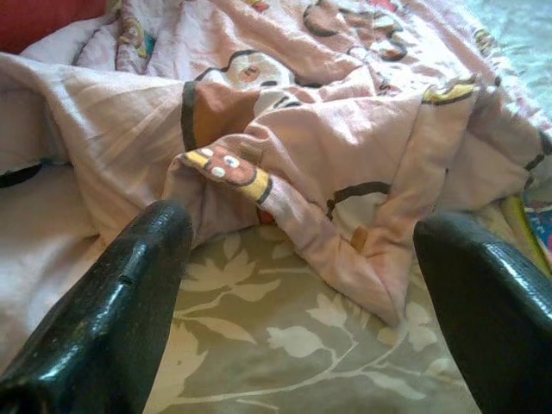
[request] In this image, is the spot at (193, 95) over 50 cm away from the camera? True or false?
[reply] false
[request] how far away is the spot at (195, 209) from the camera in this shot
Answer in centimeters. Round it. Tell me briefly.
[reply] Maybe 27 cm.
[request] Please compare the spot at (97, 111) and the spot at (127, 29) and say which is nearer to the camera. Tell me briefly.
[reply] Should be the spot at (97, 111).
[request] Say how far the spot at (489, 209) is from the spot at (323, 310). Answer in centimeters. Round it. Answer in a sentence.
[reply] It comes to 23 cm.
[request] Let me know the depth of the spot at (323, 310). Answer in centimeters. Round it. Tell me briefly.
[reply] Depth: 28 cm.
[request] How far away does the spot at (64, 260) sit from the point where this was shot? Answer in centimeters. Round it. Tell me briefly.
[reply] Looks like 25 cm.
[request] So how far away from us is the spot at (489, 209) in this picture? Answer in centimeters. Round it. Tell me briefly.
[reply] Estimated at 37 cm.
